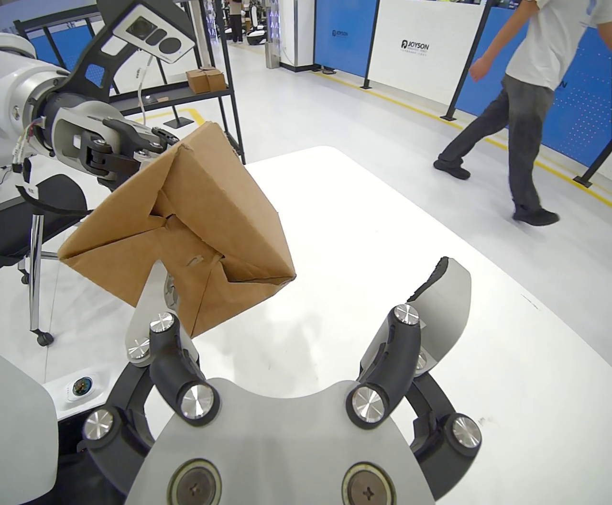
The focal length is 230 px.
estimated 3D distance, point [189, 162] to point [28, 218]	117 cm
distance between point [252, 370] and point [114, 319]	105 cm
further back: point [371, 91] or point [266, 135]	Point [371, 91]
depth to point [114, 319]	105 cm
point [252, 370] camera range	31 cm
